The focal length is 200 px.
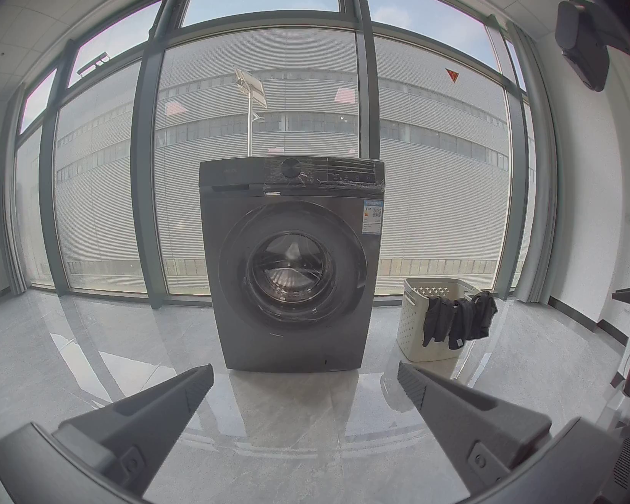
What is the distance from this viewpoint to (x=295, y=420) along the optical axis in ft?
1.770

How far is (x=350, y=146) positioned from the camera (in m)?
1.173

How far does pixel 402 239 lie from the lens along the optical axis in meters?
1.355

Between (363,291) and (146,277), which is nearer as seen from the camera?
(363,291)

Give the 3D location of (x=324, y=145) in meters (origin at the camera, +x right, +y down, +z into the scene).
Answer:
(0.063, -0.660, 1.159)

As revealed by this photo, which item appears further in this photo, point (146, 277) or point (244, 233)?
point (146, 277)

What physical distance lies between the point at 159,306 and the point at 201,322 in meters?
0.450

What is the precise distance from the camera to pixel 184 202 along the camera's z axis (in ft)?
3.810

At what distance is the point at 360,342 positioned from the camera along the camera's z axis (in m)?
0.737

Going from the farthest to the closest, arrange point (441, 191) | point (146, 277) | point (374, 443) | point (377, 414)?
point (441, 191) → point (146, 277) → point (377, 414) → point (374, 443)

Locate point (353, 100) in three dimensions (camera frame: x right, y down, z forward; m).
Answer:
(0.260, -0.979, 1.106)

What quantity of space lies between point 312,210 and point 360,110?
3.165 feet

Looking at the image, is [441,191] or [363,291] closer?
[363,291]

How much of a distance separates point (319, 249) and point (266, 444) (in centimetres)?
66.4

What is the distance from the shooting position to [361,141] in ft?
3.740

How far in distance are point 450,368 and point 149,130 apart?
7.461ft

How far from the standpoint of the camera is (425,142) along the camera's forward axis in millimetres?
1202

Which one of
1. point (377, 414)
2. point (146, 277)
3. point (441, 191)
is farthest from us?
point (441, 191)

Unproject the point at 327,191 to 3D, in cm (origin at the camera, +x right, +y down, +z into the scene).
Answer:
(3.9, -18.1, 58.8)

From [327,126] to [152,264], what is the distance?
4.890ft

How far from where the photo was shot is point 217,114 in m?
1.053

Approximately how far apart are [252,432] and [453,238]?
1730mm

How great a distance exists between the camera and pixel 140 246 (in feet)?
3.435
